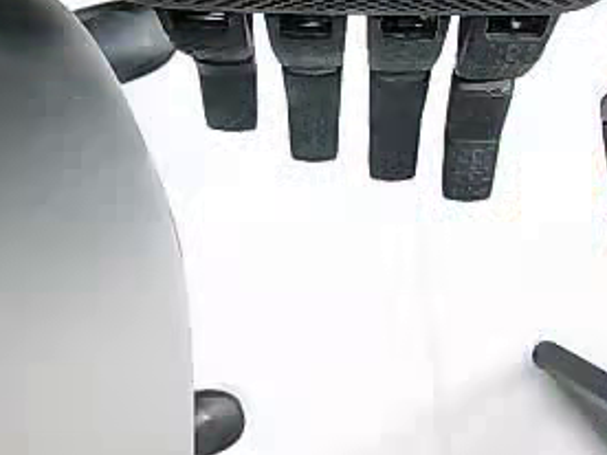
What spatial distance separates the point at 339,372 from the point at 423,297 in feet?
0.402

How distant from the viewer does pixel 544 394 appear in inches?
32.90

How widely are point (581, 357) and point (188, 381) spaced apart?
2.675ft

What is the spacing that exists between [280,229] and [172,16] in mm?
555

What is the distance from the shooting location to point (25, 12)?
0.308 ft

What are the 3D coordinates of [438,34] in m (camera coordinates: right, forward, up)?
(0.024, 0.116, 0.034)

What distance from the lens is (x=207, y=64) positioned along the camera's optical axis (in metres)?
0.132

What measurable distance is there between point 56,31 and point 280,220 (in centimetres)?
55.9

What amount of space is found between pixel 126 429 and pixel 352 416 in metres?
0.668

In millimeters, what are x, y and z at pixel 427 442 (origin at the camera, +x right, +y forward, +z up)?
(147, 782, -251)

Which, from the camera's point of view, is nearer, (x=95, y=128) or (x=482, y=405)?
(x=95, y=128)

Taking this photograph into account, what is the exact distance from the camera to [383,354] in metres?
0.731

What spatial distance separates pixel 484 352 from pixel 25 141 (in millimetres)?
756

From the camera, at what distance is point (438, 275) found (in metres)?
0.736

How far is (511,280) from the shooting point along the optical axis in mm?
775

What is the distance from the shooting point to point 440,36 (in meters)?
0.117

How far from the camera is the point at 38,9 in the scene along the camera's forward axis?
9.6cm

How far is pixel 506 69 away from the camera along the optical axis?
130 mm

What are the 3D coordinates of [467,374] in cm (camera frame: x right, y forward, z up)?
(19.4, 78.1, -17.2)

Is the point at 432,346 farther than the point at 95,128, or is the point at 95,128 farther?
the point at 432,346
